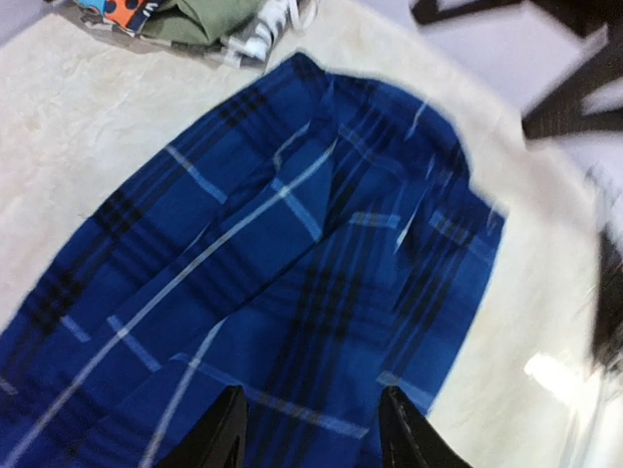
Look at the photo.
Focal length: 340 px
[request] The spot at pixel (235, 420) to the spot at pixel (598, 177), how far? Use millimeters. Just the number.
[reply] 601
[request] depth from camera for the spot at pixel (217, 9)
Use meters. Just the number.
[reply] 0.232
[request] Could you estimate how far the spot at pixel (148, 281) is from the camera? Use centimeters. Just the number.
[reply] 18.4
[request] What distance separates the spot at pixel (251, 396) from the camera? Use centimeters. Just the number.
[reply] 15.7
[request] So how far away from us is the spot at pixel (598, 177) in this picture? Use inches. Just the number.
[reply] 16.2
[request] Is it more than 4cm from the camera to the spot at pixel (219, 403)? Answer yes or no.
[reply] yes
